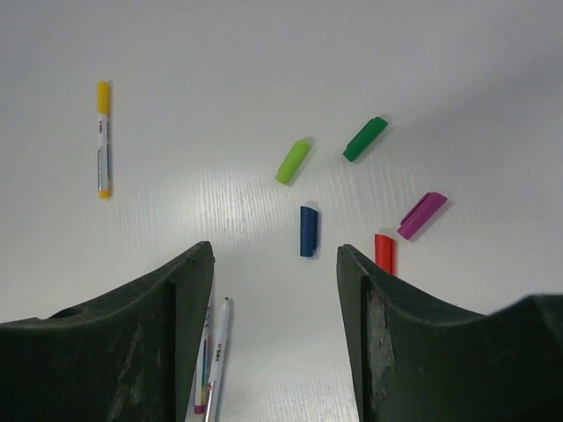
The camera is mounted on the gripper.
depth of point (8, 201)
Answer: 44.6 cm or so.
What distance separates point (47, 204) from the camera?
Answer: Depth: 41.8 cm.
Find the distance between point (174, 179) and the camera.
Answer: Its depth is about 35.2 cm.
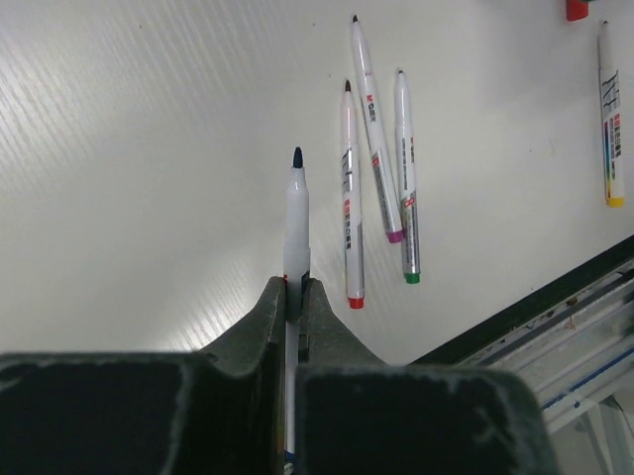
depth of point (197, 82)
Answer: 20.1 cm or so.
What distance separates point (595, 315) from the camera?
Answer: Depth: 30.9 cm.
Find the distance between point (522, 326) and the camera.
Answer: Its depth is about 29.8 cm.
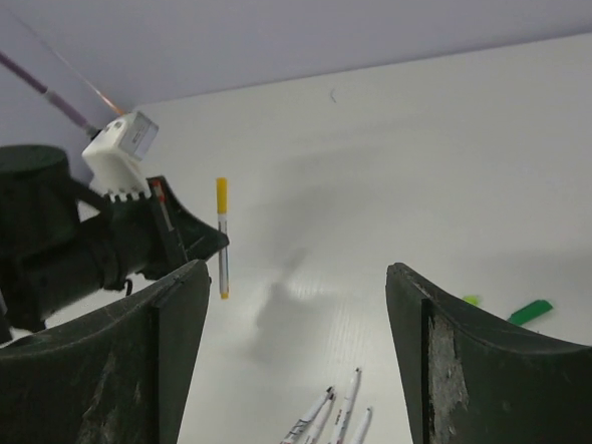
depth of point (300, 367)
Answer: 43.3 cm or so.
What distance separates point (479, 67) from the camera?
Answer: Depth: 56.3 cm.
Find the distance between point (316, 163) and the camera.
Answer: Its depth is about 58.4 cm.
